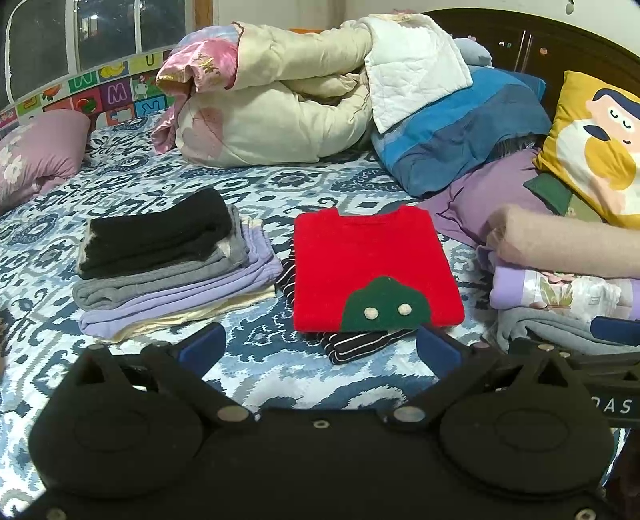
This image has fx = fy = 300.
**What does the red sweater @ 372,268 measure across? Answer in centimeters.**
19.1 cm

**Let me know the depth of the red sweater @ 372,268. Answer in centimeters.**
34.8 cm

